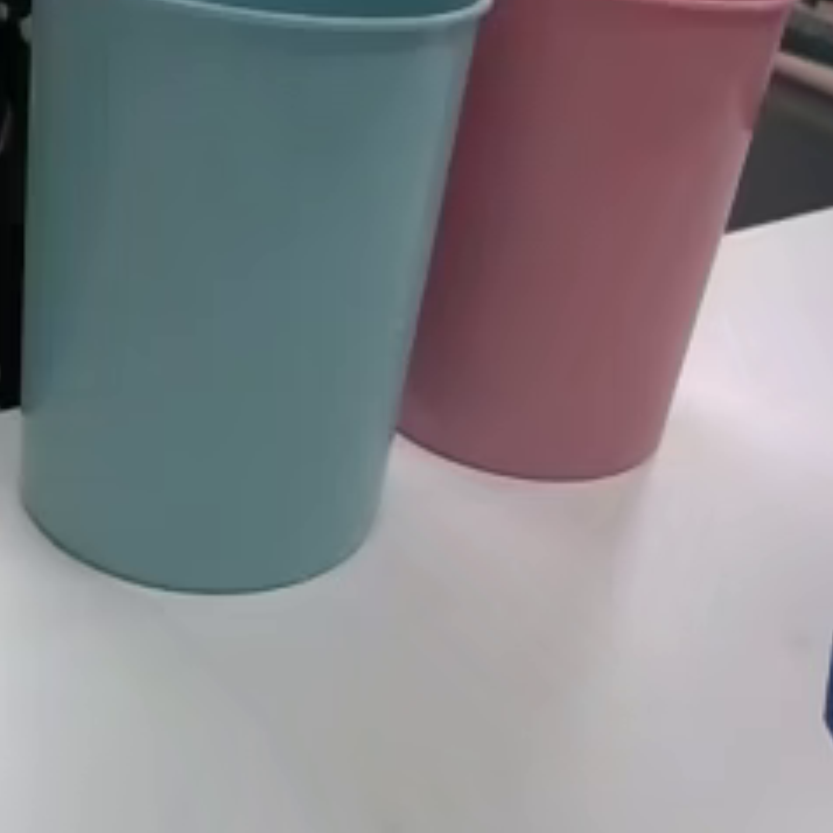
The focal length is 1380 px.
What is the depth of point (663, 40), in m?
0.53
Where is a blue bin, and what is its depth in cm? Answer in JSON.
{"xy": [236, 190], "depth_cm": 44.1}
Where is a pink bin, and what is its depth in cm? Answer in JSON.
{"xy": [610, 120], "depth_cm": 54.2}
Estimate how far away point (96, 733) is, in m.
0.44
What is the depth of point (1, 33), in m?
0.86
